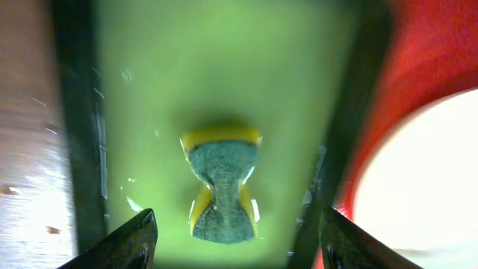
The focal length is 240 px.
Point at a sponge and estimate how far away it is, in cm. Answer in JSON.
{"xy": [221, 149], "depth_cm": 15.6}
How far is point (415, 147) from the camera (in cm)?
18.9
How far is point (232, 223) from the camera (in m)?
0.180
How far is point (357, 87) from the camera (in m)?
0.168
